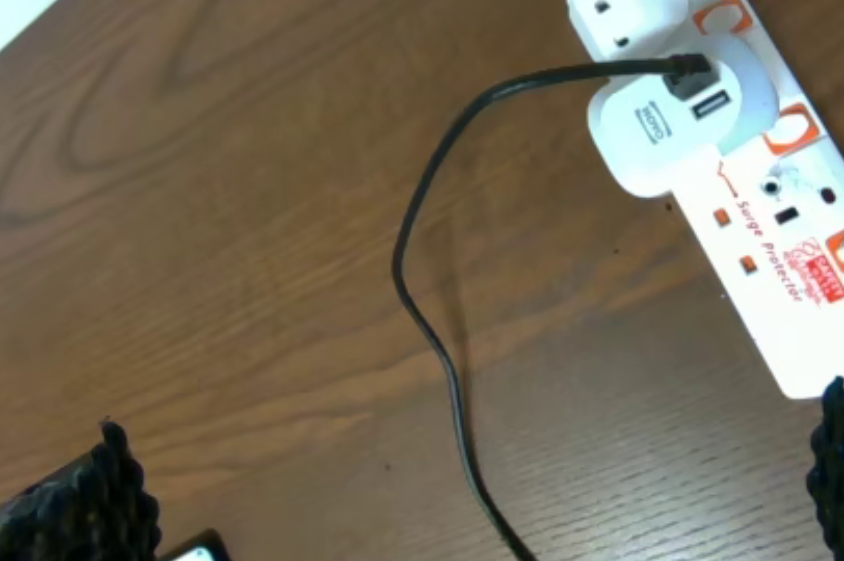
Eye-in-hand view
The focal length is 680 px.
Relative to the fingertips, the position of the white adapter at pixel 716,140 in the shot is higher.
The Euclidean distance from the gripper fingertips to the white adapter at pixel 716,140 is 0.21 m.
